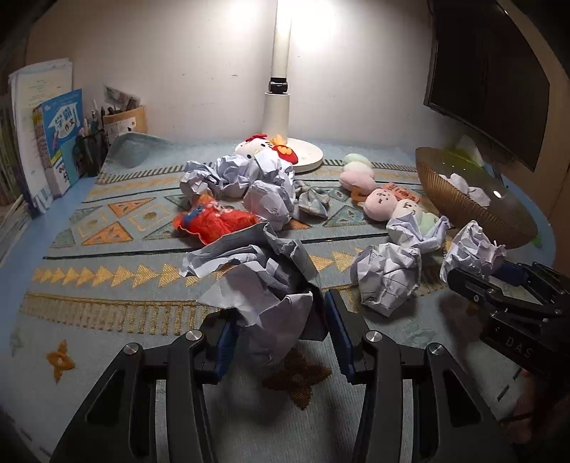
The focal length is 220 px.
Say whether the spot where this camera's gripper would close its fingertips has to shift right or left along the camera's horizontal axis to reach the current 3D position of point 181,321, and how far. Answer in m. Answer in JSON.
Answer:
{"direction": "left", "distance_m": 0.074}

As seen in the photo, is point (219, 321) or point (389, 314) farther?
point (389, 314)

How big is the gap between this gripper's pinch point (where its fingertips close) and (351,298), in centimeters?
6.7

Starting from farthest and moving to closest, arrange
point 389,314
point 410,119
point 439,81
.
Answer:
point 410,119 > point 439,81 > point 389,314

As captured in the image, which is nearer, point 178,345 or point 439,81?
point 178,345

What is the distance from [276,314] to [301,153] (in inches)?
12.60

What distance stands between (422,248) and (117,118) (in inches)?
19.16

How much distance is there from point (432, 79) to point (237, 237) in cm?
48.6

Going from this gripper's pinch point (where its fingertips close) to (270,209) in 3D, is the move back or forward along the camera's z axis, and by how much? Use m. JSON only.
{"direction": "forward", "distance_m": 0.070}

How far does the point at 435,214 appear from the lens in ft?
0.905

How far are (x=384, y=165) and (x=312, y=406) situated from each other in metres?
0.431

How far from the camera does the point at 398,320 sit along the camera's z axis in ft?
0.492

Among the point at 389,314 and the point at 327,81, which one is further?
the point at 327,81

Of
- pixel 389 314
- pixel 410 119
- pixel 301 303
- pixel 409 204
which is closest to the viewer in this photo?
pixel 301 303

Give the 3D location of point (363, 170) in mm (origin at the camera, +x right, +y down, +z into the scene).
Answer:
(118, -100, 295)

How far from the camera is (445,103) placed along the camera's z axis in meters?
0.307

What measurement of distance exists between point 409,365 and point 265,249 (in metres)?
0.086

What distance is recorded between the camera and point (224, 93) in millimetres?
356

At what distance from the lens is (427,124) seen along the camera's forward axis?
443 millimetres

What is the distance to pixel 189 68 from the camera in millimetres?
302

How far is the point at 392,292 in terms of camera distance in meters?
0.145

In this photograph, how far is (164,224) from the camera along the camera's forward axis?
0.717 feet

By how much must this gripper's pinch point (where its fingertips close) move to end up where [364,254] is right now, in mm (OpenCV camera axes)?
(66, -21, 35)

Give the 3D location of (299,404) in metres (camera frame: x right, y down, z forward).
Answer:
(0.010, 0.100, 0.104)

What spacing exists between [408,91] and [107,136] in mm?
670

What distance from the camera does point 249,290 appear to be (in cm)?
9.3

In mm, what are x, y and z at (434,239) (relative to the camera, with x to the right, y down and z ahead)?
(136, 1, 163)
